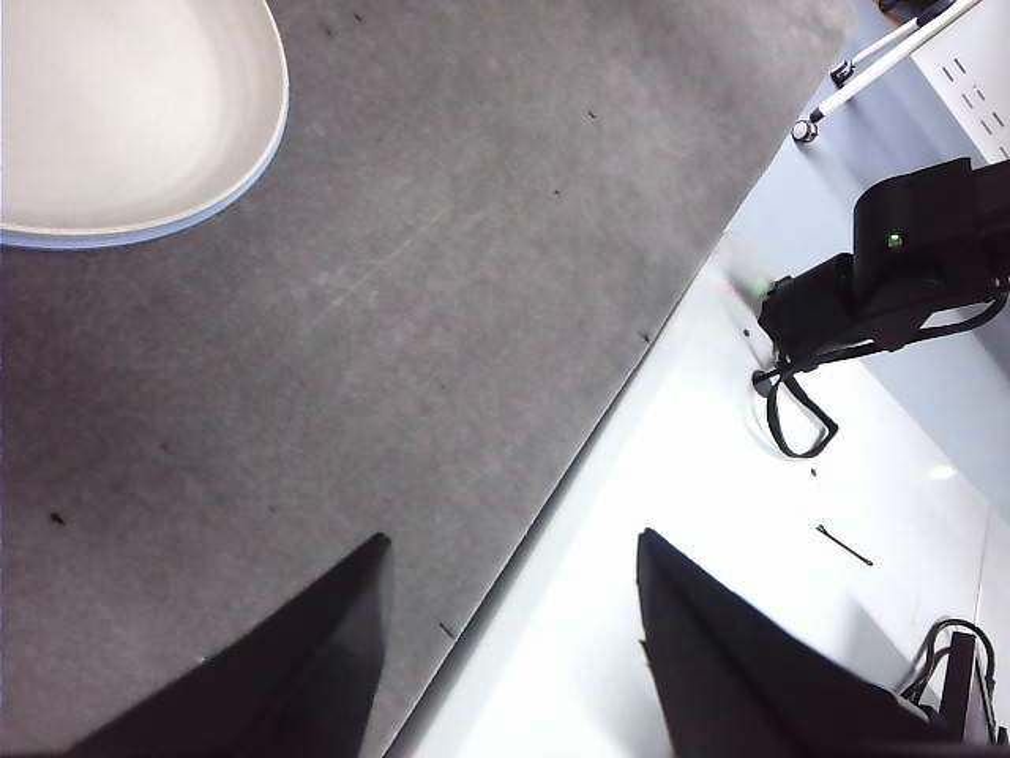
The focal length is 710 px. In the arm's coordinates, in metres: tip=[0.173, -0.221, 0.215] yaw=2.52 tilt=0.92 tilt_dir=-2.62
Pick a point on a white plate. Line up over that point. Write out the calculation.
White plate: at (127, 111)
Going straight down, the gripper lands at: (276, 653)
Error right in the picture: about -0.096 m
Error up in the picture: about 0.201 m
Picture right, in the arm's axes = (cos(yaw), sin(yaw)) = (cos(2.52), sin(2.52)) = (-0.813, 0.582)
Picture up, in the arm's axes = (-sin(yaw), cos(yaw)) = (-0.582, -0.813)
Move = error right * picture right + error up * picture up = -0.096 * (-0.813, 0.582) + 0.201 * (-0.582, -0.813) = (-0.039, -0.219) m
New position = tip + move = (0.173, -0.221) + (-0.039, -0.219) = (0.134, -0.440) m
Distance to move = sqrt((-0.039)^2 + (-0.219)^2) = 0.222 m
Lined up already (within 0.02 m)? 0.222 >= 0.02, so no
